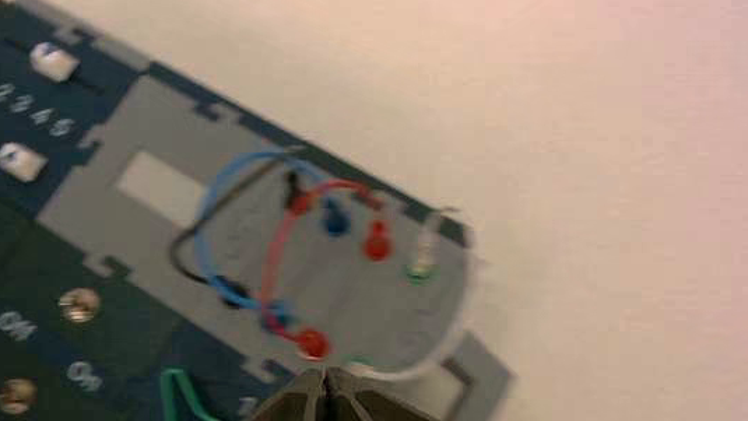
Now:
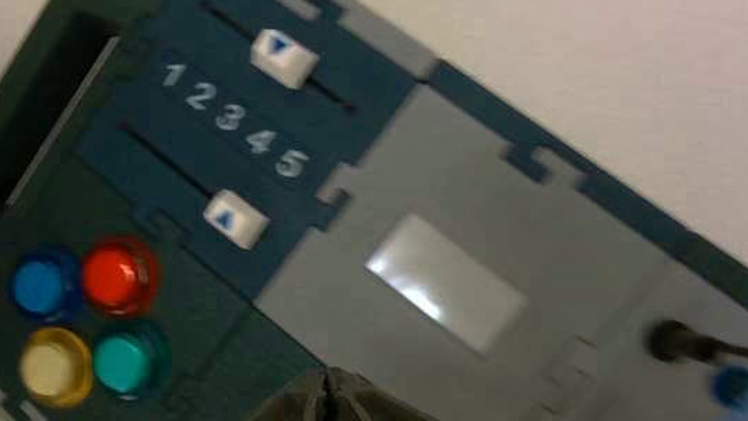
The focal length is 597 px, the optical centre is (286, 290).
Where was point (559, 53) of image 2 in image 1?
[264, 88]
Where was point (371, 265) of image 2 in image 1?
[116, 184]
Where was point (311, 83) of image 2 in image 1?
[73, 78]
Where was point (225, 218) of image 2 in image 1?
[12, 155]
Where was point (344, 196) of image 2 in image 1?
[96, 144]
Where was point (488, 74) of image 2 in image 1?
hidden
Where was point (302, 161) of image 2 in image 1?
[69, 125]
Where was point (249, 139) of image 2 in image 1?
[33, 115]
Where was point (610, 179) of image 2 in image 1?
[254, 117]
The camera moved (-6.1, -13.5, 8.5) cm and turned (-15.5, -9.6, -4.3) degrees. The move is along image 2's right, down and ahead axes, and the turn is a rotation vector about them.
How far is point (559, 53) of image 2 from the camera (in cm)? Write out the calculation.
In image 1: (264, 88)
Lens distortion: small
Corrected for the turn = (264, 88) rotated by (15.5, 9.6, 4.3) degrees = (394, -117)
Shift in y = -117 - 53 = -170 px
Pixels from centre = -117 - 290 = -407 px
Depth = (focal length * move down - pixels from centre * move ahead) / shift = (597 * (-13.5) - (-407) * 8.5) / (-170) = (-8059.5 - (-3459.5)) / (-170) = -4600 / (-170) = 27.1 cm
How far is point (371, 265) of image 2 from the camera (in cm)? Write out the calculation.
In image 1: (116, 184)
Lens distortion: small
Corrected for the turn = (116, 184) rotated by (15.5, 9.6, 4.3) degrees = (225, 1)
Shift in y = 1 - 265 = -264 px
Pixels from centre = 1 - 290 = -289 px
Depth = (focal length * move down - pixels from centre * move ahead) / shift = (597 * (-13.5) - (-289) * 8.5) / (-264) = (-8059.5 - (-2456.5)) / (-264) = -5603 / (-264) = 21.2 cm
